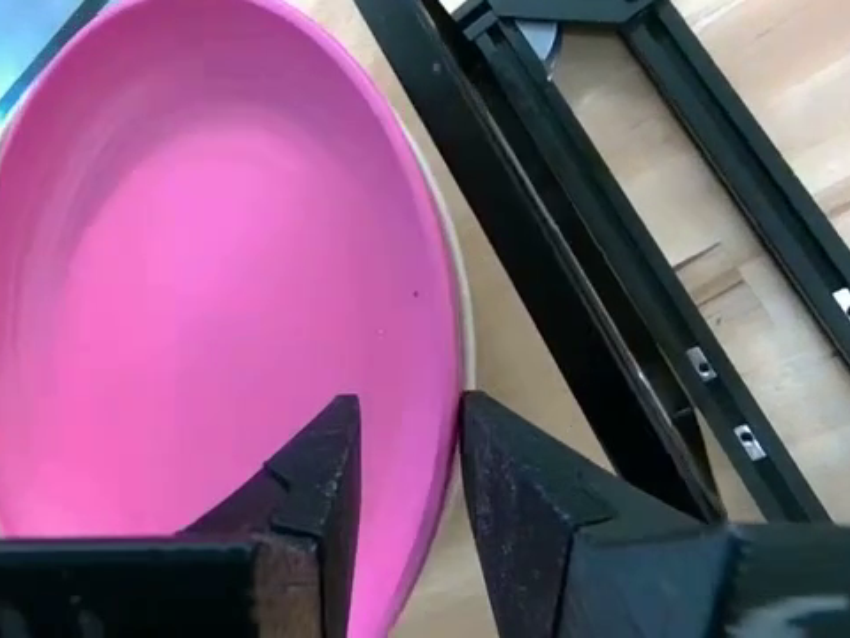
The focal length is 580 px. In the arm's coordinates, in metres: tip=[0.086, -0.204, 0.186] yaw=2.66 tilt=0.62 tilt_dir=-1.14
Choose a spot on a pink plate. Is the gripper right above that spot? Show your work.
Pink plate: at (213, 286)
Going straight down, the gripper lands at: (494, 389)
Offset right in the picture ≈ -0.087 m
Offset up in the picture ≈ 0.029 m
Picture right, in the arm's axes = (cos(yaw), sin(yaw)) = (cos(2.66), sin(2.66)) = (-0.886, 0.463)
Picture up, in the arm's axes = (-sin(yaw), cos(yaw)) = (-0.463, -0.886)
Move = offset right × picture right + offset up × picture up = -0.087 × (-0.886, 0.463) + 0.029 × (-0.463, -0.886) = (0.064, -0.066) m
Target = tip + move = (0.086, -0.204) + (0.064, -0.066) = (0.150, -0.270) m
Distance to move = √(0.064² + (-0.066)²) = 0.092 m
Lined up (within 0.02 m)? 0.092 ≥ 0.02, so no
